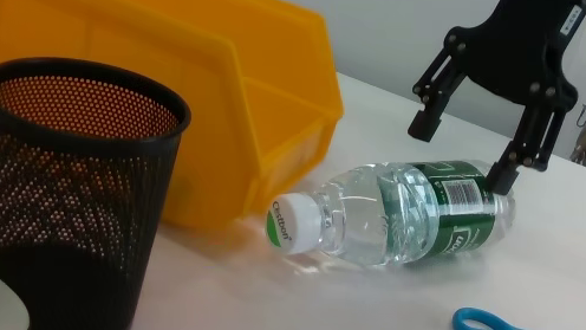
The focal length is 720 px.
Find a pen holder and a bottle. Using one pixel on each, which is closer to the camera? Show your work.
Pen holder: at (66, 188), depth ≈ 27.1 cm
Bottle: at (390, 215), depth ≈ 41.7 cm
Compare the depths: 27.1 < 41.7
Closer to the camera: pen holder
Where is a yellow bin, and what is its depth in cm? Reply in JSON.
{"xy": [138, 46], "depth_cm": 38.8}
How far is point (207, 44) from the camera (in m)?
0.369
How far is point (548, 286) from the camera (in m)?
0.484
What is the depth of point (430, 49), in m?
0.844
